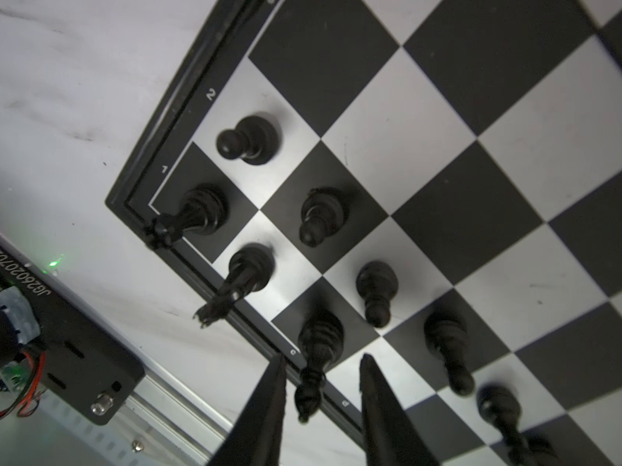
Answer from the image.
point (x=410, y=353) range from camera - 112 millimeters
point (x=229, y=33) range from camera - 85 millimeters
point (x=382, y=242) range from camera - 98 millimeters
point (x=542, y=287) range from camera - 91 millimeters
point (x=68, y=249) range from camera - 163 millimeters
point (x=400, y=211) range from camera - 93 millimeters
